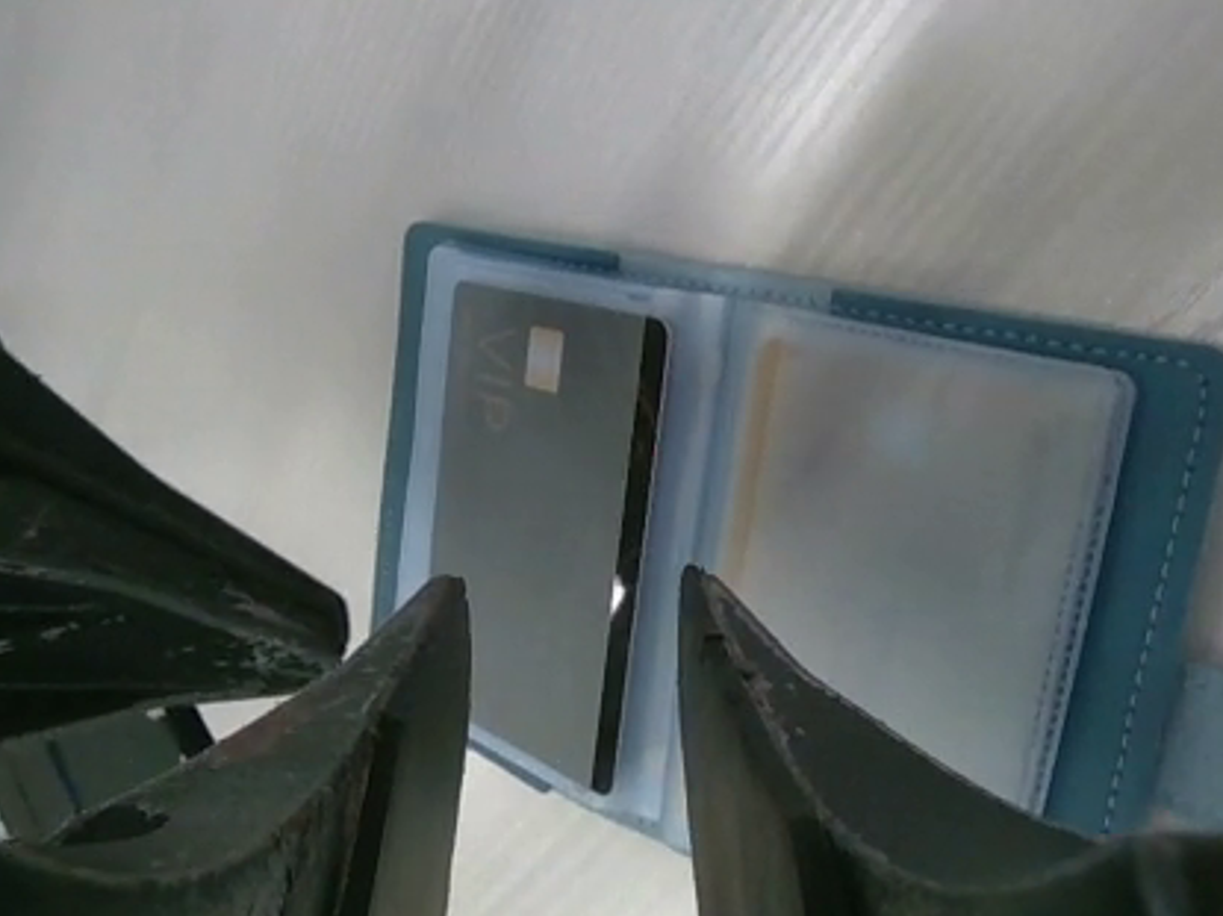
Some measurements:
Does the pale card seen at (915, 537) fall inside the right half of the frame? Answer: yes
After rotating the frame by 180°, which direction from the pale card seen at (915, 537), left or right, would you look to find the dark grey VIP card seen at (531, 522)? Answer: right
